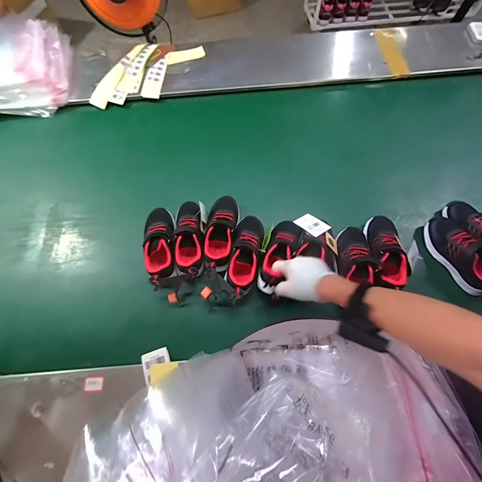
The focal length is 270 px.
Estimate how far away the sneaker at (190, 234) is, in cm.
62.2
